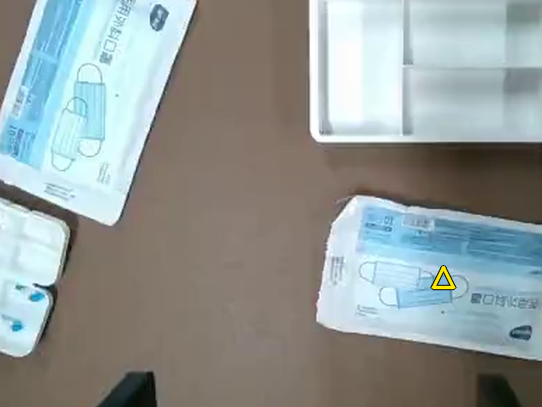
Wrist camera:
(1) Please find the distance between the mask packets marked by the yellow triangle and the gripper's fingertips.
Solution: roughly 41.7 centimeters
